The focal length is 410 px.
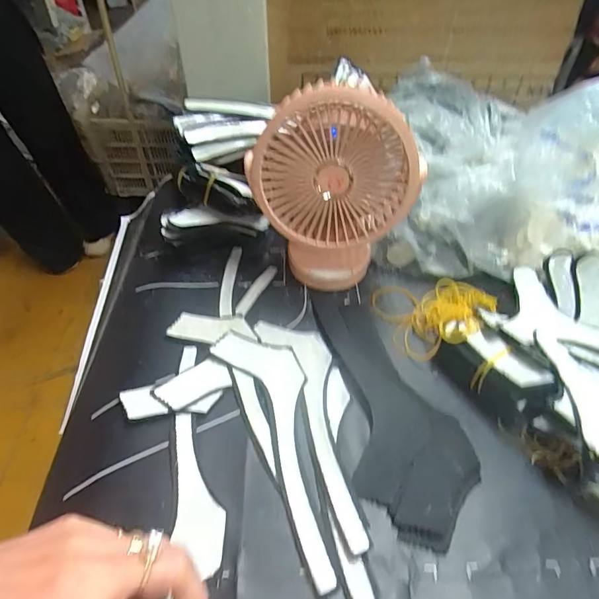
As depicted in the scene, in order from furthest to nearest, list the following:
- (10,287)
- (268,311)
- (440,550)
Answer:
(10,287)
(268,311)
(440,550)

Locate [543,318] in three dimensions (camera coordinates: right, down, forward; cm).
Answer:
(19.5, 1.5, 33.1)

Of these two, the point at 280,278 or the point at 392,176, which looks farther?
the point at 280,278

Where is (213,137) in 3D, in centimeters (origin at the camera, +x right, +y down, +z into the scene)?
(-8.1, -15.3, 39.2)

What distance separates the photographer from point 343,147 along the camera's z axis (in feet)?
1.05

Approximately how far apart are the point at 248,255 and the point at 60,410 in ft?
3.17

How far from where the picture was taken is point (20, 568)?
181mm

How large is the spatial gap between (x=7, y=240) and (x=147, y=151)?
2.169ft

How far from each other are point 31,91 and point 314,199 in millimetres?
1201

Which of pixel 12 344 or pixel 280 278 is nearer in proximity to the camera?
pixel 280 278

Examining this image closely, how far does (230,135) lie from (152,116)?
3.405ft

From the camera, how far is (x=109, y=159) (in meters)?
1.38

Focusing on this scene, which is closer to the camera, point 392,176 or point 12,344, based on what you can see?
point 392,176

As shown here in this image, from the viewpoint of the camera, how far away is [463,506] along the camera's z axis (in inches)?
10.03

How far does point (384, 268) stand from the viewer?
1.354 feet

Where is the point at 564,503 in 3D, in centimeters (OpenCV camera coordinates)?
(16.5, 12.7, 25.9)

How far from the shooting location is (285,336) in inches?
13.79

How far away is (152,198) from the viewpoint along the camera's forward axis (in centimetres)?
57.0

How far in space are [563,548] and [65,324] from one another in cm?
129.8

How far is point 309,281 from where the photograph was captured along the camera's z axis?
0.39 m

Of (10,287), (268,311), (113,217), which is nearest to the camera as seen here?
(268,311)

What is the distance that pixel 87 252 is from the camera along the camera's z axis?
1443mm

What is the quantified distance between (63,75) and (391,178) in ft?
6.68
